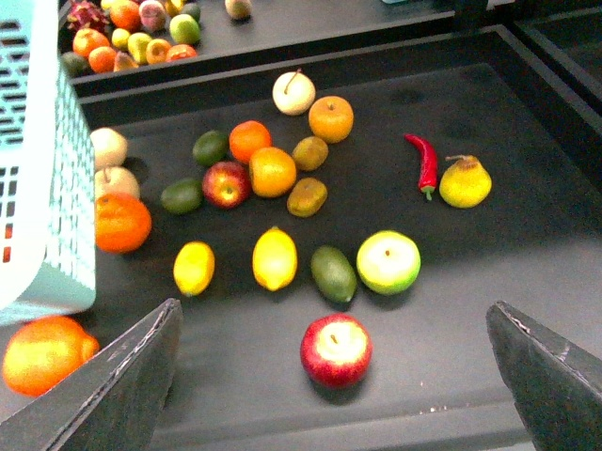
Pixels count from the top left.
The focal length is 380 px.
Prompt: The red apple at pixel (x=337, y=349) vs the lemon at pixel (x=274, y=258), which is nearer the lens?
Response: the red apple

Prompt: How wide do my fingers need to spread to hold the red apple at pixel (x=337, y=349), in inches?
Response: 3 in

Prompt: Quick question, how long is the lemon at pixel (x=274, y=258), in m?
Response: 0.10 m

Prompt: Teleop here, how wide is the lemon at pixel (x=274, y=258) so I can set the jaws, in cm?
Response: 6 cm

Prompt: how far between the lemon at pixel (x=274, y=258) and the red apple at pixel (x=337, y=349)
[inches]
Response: 6 in

